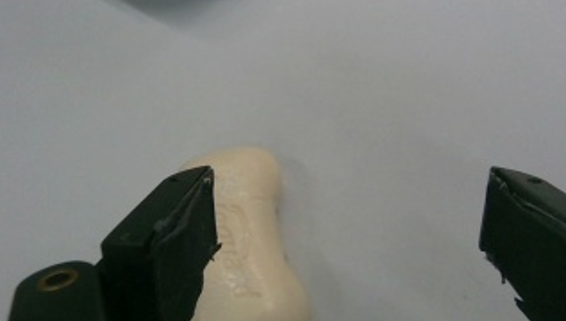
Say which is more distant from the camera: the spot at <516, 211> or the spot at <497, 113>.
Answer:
the spot at <497, 113>
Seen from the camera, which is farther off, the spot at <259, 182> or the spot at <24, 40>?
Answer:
the spot at <24, 40>
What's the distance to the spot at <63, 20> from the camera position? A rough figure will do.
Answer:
11 in
